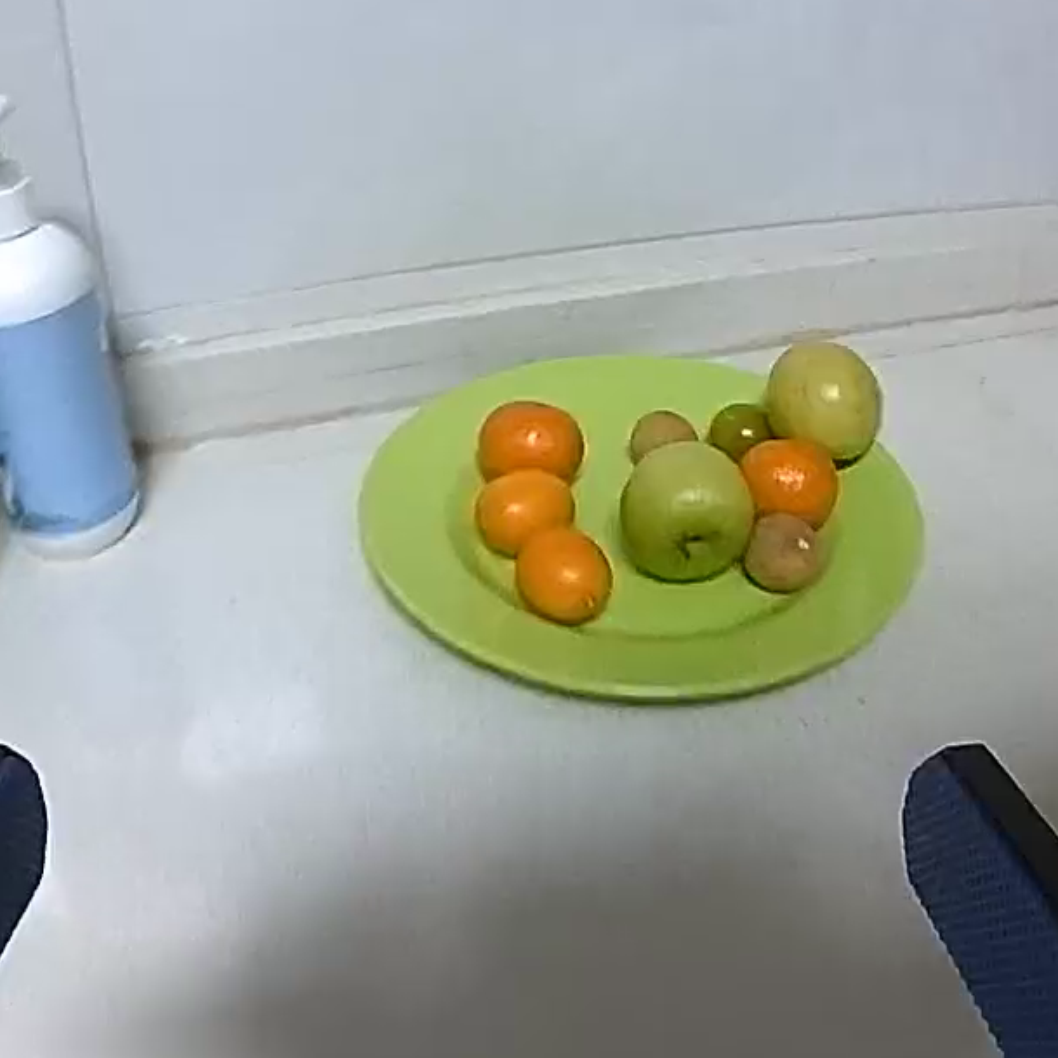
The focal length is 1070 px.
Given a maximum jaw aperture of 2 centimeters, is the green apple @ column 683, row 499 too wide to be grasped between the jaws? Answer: Yep
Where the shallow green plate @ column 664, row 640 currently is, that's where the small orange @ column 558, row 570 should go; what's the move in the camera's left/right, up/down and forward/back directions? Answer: 3.6 centimeters to the right / 2.4 centimeters down / 0.8 centimeters back
